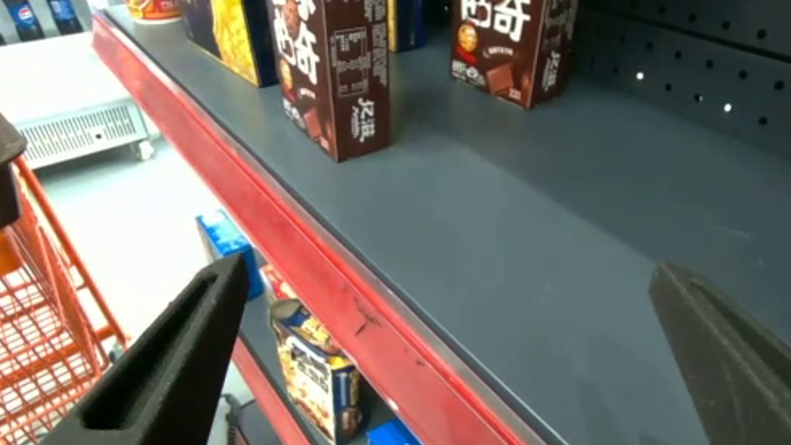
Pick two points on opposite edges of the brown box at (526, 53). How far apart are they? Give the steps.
True span ≈ 9.7 cm
Edge pixels: (452, 53), (569, 53)
Apparent span = 569 - 452 = 117 px
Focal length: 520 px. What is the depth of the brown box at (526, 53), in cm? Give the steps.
Distance from the camera = focal length * true span / apparent span = 520 * 9.7 / 117 = 43.1 cm
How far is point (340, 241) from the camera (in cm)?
30.4
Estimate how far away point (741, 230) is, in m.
0.311
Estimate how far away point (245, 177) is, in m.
0.372
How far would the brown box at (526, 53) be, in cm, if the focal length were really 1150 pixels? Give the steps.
Distance from the camera = focal length * true span / apparent span = 1150 * 9.7 / 117 = 95.3 cm
